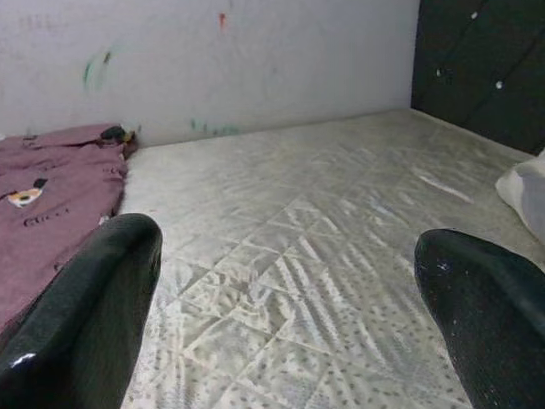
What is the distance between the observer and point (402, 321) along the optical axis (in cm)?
60.1

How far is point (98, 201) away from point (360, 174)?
0.66m

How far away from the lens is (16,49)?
1.20 metres

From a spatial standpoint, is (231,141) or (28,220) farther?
(231,141)

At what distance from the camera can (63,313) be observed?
0.06 meters

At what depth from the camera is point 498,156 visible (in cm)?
113.0

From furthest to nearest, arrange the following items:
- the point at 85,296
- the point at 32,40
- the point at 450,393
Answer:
1. the point at 32,40
2. the point at 450,393
3. the point at 85,296

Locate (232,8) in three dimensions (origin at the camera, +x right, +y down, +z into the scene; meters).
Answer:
(-0.128, -0.622, 1.301)

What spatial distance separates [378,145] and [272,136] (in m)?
0.35

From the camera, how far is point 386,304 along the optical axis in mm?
634

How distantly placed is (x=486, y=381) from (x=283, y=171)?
1054 millimetres

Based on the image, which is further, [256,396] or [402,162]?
[402,162]

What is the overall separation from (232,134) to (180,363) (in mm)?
1015

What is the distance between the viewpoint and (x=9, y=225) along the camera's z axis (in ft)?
2.92

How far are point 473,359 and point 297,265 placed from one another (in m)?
0.66

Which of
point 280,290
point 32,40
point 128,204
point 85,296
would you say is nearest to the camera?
point 85,296

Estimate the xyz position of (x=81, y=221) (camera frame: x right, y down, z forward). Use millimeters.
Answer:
(-417, 37, 878)

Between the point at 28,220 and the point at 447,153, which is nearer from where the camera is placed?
the point at 28,220

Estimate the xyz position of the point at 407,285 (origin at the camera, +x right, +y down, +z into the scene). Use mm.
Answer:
(222, 134, 672)

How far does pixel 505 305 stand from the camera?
70 mm

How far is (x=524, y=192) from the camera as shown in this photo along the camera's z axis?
2.594 ft

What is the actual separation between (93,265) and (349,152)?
3.905ft

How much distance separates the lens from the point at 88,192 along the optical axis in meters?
1.00
